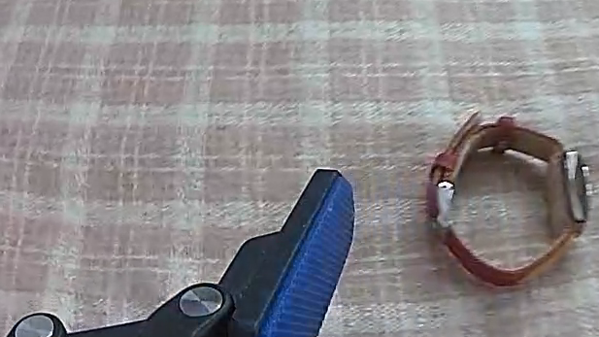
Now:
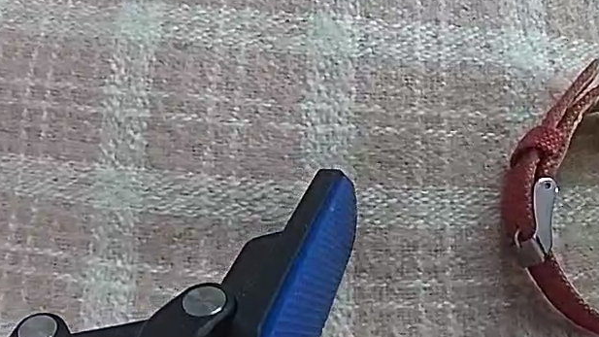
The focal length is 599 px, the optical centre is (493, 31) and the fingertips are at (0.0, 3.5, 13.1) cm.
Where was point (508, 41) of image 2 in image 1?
[424, 108]
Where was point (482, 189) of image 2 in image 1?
[414, 200]
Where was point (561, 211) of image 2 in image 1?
[468, 211]
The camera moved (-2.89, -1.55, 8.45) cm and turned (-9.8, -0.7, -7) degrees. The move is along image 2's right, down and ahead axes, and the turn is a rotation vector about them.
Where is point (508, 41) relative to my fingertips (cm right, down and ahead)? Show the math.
Same point in image 1: (424, 108)
Lens distortion: small
Corrected for the turn = (424, 108) rotated by (9.8, 0.7, 7) degrees = (429, -3)
Parallax in x = 429 - 508 = -79 px
Pixels from centre = 429 - 493 = -64 px
Depth = (focal length · move right - pixels from centre · move ahead) / parallax = (599 · (-2.89) - (-64) · 8.45) / (-79) = (-1731.11 - (-540.8)) / (-79) = -1190.31 / (-79) = 15.1 cm
Right of the camera = (x - centre x) · depth / focal length = (508 - 493) · 15.1 / 599 = 0.4 cm
Down from the camera = (y - centre y) · depth / focal length = (41 - 31) · 15.1 / 599 = 0.3 cm
Offset = (right, down, depth) - fingertips = (0.4, 0.3, 15.1) - (0.0, 3.5, 13.1) = (0.4, -3.2, 2.0) cm
If I closed now, would that point be between the fingertips? no
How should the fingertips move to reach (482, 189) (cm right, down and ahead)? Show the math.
Same point in image 1: (414, 200)
Lens distortion: small
Corrected for the turn = (414, 200) rotated by (9.8, 0.7, 7) degrees = (411, 84)
Parallax in y = 84 - 189 = -105 px
Pixels from centre = 84 - 31 = 53 px
Depth = (focal length · move down - pixels from centre · move ahead) / parallax = (599 · (-1.55) - 53 · 8.45) / (-105) = (-928.45 - 447.85) / (-105) = -1376.3 / (-105) = 13.1 cm
Right of the camera = (x - centre x) · depth / focal length = (482 - 493) · 13.1 / 599 = -0.2 cm
Down from the camera = (y - centre y) · depth / focal length = (189 - 31) · 13.1 / 599 = 3.5 cm
Offset = (right, down, depth) - fingertips = (-0.2, 3.5, 13.1) - (0.0, 3.5, 13.1) = (-0.2, 0.0, 0.0) cm
If I closed now, would that point be between the fingertips? yes
